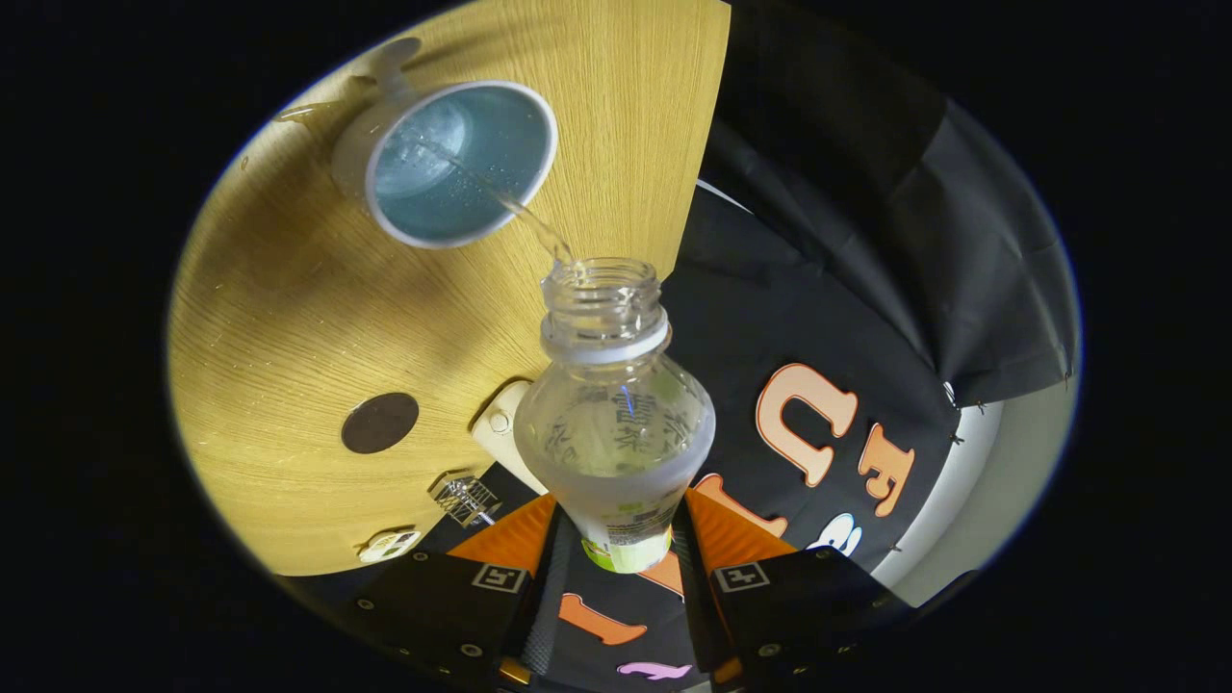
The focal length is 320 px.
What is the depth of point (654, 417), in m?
0.082
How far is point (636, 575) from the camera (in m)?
0.549
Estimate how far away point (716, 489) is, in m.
0.633
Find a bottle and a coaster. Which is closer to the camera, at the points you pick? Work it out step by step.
Bottle: pixel (614, 423), depth: about 8.0 cm
Coaster: pixel (379, 423), depth: about 27.3 cm
Depths: 8.0 < 27.3
Closer: bottle
